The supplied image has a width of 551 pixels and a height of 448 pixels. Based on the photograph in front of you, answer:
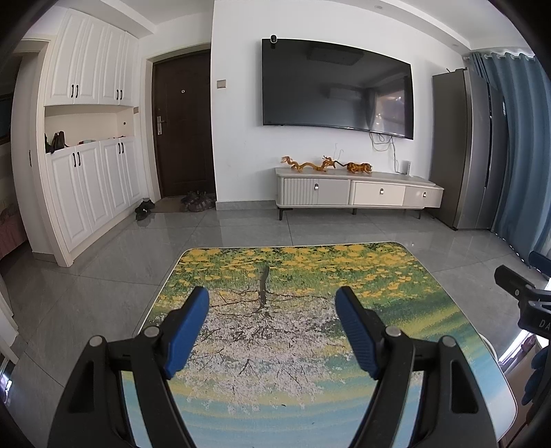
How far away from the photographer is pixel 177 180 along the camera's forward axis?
2501 mm

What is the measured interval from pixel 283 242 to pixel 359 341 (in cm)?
142.8

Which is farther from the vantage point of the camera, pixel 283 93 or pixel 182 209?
pixel 182 209

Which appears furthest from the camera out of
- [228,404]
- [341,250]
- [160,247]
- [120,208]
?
[120,208]

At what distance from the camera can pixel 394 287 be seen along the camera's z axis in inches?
14.47

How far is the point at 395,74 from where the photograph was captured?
4.629 ft

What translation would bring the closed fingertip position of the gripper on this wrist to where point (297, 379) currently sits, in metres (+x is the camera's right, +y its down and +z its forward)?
(0.032, 0.152, 0.092)

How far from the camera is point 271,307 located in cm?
34.4

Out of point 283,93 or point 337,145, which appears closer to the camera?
point 283,93

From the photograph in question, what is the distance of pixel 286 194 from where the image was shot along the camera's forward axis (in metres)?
1.722

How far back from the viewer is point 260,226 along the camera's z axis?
1.747m

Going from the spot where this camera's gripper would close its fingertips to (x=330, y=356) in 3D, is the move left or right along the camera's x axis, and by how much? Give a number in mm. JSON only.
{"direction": "right", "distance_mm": 80}

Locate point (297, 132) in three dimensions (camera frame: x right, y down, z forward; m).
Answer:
(0.228, -0.913, 1.767)

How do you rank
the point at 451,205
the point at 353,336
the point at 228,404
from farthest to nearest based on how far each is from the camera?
1. the point at 451,205
2. the point at 228,404
3. the point at 353,336

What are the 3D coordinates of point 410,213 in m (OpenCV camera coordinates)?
(1.557, -0.216, 2.018)

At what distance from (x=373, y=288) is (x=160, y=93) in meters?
2.994

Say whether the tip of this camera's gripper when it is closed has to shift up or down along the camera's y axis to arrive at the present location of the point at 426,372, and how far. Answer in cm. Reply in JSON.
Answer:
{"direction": "down", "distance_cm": 2.1}

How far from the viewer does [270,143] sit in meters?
1.816

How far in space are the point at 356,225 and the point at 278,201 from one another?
706mm

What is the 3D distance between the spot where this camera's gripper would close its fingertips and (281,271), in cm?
31.2

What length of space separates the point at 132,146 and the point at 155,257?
161.7 centimetres

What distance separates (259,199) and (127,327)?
161.7 cm

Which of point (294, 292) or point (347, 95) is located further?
point (347, 95)

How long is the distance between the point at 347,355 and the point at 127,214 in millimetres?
2533

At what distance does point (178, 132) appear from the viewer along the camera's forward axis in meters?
2.244

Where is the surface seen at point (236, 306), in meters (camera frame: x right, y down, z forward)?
(-0.062, 0.128, 0.346)

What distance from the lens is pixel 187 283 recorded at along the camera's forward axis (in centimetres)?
40.0
